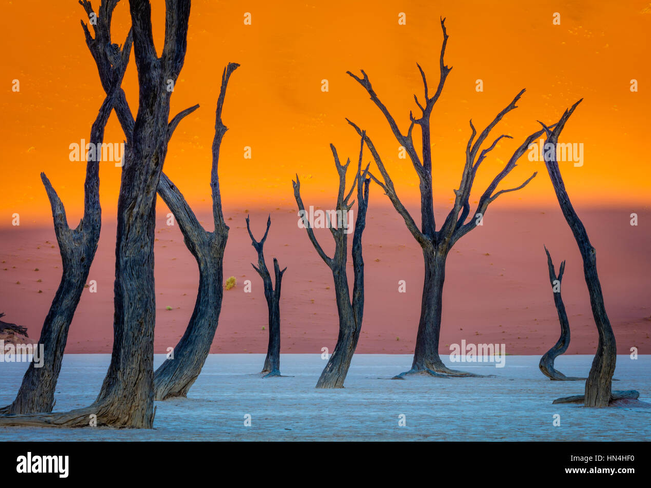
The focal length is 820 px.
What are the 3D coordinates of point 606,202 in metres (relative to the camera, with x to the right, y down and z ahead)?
(22.02, -3.29, 64.06)

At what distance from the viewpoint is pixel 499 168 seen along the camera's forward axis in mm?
60375

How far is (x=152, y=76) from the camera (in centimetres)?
928

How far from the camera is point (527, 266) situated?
2360 inches

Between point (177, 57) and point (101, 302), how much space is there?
4788 cm

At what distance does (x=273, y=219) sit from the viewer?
65563mm

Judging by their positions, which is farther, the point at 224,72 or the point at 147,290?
the point at 224,72

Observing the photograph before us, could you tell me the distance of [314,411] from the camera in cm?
1155

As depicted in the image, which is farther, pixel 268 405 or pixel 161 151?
pixel 268 405

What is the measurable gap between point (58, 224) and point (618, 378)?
49.2 ft

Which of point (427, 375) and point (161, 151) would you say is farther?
point (427, 375)

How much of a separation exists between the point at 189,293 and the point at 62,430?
47.4m

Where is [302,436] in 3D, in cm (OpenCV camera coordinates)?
(-24, 201, 854)

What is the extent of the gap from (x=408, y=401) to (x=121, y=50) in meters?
7.06

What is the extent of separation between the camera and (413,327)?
51.2 m

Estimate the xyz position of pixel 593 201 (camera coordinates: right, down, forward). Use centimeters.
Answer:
(2108, -335, 6437)

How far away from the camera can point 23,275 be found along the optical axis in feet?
184

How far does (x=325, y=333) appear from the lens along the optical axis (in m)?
48.6

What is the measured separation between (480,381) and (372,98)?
8.11m

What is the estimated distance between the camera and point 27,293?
53.3m

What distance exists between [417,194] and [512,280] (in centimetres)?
1166
